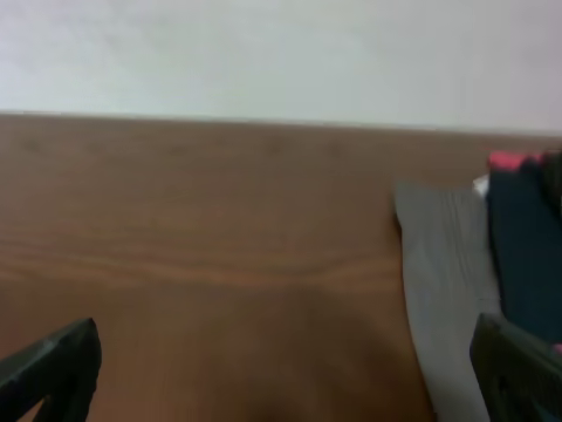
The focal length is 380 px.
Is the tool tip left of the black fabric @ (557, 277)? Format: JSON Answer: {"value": true}
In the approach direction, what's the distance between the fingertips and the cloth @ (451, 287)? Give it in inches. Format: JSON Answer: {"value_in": 7.4}
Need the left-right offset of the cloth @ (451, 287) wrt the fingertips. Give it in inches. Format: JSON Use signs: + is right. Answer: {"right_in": 5.5}
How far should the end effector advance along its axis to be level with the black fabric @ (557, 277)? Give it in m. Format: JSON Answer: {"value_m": 0.171}
